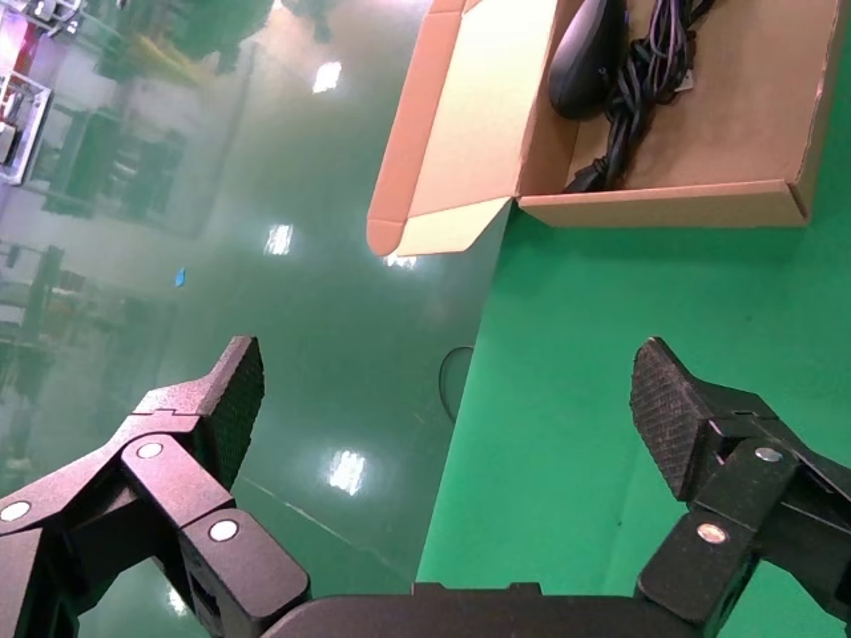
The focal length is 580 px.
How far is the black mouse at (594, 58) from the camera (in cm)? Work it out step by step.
Actual size ≈ 4.6 cm
Endpoints: (558, 46), (617, 67)
Size in pixels = √((617 - 558)² + (67 - 46)²) = 63 px
Distance = focal length × actual size / size in pixels = 580 × 4.6 / 63 = 42.3 cm
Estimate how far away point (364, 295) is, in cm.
166.6
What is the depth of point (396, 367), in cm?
151.9
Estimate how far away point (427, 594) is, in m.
0.074
